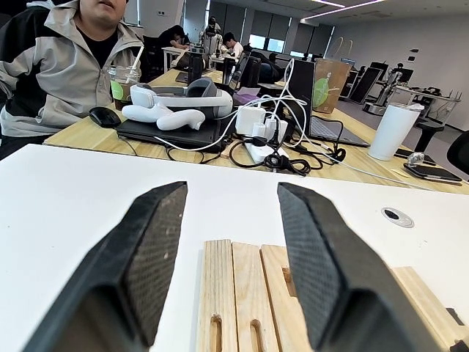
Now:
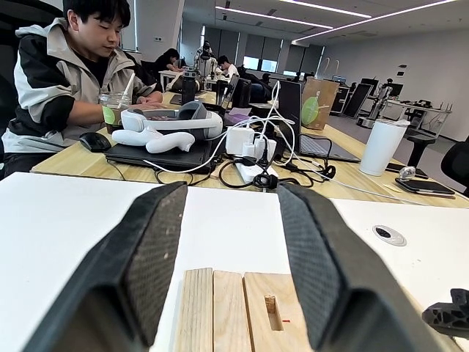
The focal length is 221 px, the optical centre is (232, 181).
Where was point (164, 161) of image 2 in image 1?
[175, 138]
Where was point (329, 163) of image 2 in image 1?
[339, 147]
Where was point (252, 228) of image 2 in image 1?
[264, 206]
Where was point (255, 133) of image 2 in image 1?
[266, 112]
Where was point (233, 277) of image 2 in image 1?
[251, 248]
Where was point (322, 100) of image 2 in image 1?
[333, 83]
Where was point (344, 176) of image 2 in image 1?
[353, 160]
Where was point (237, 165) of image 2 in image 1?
[246, 145]
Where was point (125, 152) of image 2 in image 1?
[136, 128]
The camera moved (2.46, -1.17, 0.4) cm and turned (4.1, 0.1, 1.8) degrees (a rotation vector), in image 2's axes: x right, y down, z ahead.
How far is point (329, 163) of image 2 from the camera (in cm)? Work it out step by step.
In image 1: (339, 147)
Lens distortion: small
Without the rotation = (339, 147) rotated by (-4.1, -0.1, -1.8) degrees = (337, 160)
Shift in x = 337 - 329 = 8 px, too small to triangulate
Depth by eye: about 79.4 cm
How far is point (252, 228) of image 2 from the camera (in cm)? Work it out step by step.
In image 1: (264, 206)
Lens distortion: small
Without the rotation = (264, 206) rotated by (-4.1, -0.1, -1.8) degrees = (265, 221)
Shift in x = 265 - 252 = 13 px
Pixels from centre = 265 - 232 = 33 px
Depth = (focal length * move right - pixels from centre * move ahead) / shift = (221 * 2.46 - 33 * 0.4) / 13 = (543.66 - 13.2) / 13 = 530.46 / 13 = 40.8 cm
